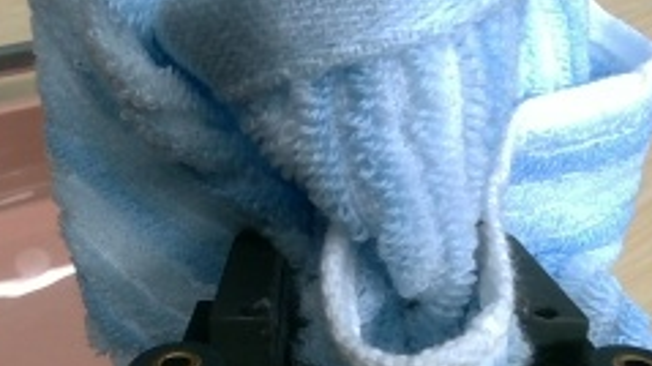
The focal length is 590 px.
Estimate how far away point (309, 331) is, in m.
0.089
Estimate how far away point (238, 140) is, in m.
0.088
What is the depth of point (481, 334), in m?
0.074
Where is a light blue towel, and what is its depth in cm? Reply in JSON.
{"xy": [345, 77], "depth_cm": 7.5}
